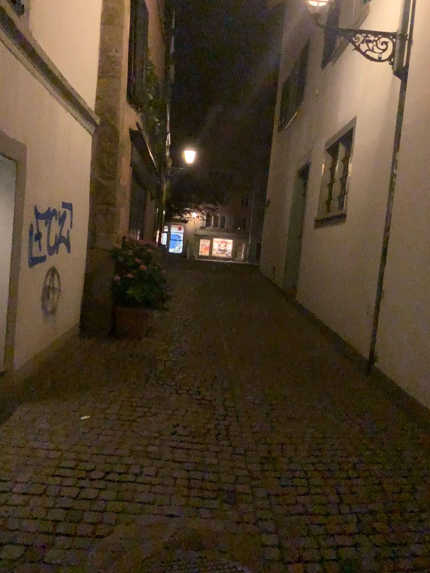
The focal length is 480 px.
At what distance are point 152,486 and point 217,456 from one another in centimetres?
60

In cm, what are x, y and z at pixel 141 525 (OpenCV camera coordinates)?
(-39, 130, 251)

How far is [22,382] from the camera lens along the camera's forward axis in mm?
4105

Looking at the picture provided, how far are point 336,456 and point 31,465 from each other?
207 centimetres

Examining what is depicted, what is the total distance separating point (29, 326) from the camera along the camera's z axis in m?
4.15

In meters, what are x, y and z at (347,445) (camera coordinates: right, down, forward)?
(1.01, 1.25, 3.62)

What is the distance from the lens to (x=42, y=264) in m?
4.40

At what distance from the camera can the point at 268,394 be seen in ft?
15.1

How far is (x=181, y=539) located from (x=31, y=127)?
124 inches

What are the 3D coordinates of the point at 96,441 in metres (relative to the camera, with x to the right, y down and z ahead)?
(-0.83, 1.13, 3.34)

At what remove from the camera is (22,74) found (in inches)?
138

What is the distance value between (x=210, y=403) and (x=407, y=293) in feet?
7.06

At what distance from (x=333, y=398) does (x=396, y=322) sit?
3.34 feet

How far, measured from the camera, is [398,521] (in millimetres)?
2707

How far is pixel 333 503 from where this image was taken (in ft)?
9.39

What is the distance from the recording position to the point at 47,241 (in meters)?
4.48

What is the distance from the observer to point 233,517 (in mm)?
2680

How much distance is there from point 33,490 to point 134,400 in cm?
150
